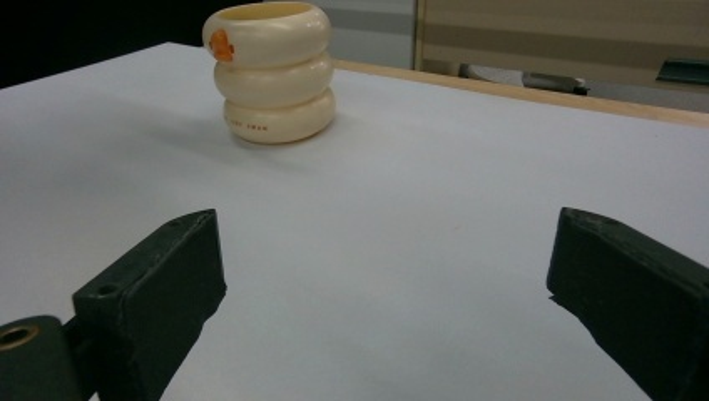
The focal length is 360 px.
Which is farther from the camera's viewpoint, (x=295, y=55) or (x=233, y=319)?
(x=295, y=55)

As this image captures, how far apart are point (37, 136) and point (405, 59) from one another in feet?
4.46

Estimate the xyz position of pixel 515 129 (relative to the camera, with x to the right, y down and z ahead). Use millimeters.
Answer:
(144, -63, 323)

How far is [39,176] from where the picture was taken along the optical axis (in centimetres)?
29.1

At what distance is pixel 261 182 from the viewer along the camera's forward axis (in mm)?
272

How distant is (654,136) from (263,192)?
1.059 feet

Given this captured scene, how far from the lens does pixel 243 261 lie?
0.684 ft

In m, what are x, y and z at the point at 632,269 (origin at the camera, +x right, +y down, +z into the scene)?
(0.055, 0.014, 0.071)

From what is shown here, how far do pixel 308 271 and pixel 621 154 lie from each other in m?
0.26

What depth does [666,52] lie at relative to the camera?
3.557 feet

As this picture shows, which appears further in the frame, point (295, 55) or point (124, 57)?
point (124, 57)

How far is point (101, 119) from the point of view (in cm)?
37.6

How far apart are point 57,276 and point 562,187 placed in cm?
32.1

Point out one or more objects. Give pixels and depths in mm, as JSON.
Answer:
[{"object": "cup", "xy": [270, 71], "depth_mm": 279}]

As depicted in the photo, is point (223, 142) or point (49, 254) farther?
point (223, 142)

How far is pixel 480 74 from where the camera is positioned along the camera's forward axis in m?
1.90

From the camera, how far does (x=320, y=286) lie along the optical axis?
192mm

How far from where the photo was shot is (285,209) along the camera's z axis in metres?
0.24
